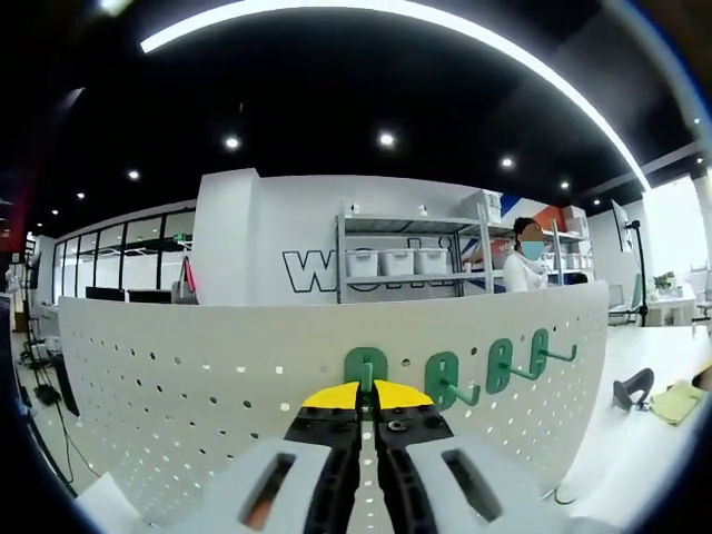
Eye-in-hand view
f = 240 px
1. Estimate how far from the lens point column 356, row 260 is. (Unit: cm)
205.5
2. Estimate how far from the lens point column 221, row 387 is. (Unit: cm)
11.8
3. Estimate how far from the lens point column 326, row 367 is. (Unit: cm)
13.0
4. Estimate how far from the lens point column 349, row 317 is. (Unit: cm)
13.4
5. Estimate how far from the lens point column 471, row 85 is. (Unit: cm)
156.2
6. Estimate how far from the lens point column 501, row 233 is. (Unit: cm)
262.6
